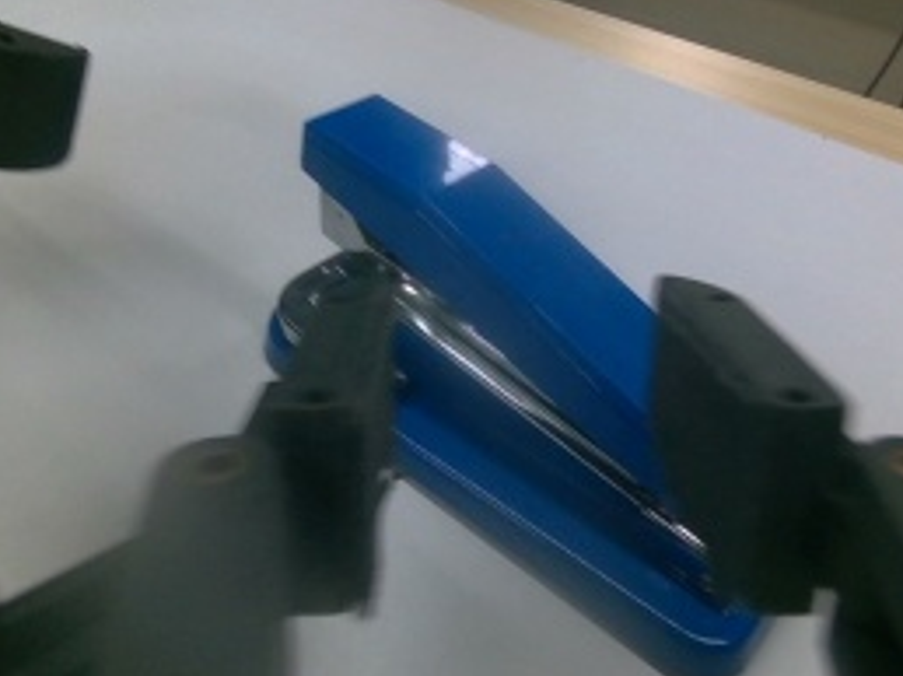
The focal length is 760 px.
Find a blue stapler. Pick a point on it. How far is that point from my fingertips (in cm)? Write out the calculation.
Where the fingertips would meet: at (514, 333), depth ~ 11.2 cm
Blue stapler: at (523, 327), depth ~ 14.6 cm
Ahead = object depth - fingertip depth = 14.6 - 11.2 = 3.4 cm
Right of the fingertips ~ 0.4 cm
Down from the fingertips ~ 0.1 cm
Straight-line distance = sqrt(ahead**2 + right**2 + down**2) = sqrt(3.4**2 + 0.4**2 + 0.1**2) = 3.4 cm
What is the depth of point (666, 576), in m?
0.139
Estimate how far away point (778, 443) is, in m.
0.063
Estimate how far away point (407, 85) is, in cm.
32.2
